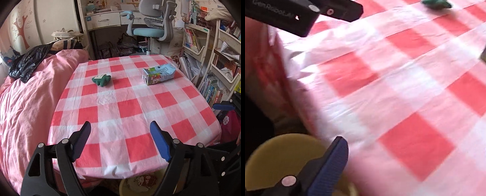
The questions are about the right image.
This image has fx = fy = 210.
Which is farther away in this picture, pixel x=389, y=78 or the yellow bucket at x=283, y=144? The yellow bucket at x=283, y=144
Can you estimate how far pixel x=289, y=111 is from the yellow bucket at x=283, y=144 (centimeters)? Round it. 8 centimeters
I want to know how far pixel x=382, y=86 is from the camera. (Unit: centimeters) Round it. 23 centimeters
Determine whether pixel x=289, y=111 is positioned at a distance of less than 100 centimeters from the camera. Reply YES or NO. YES
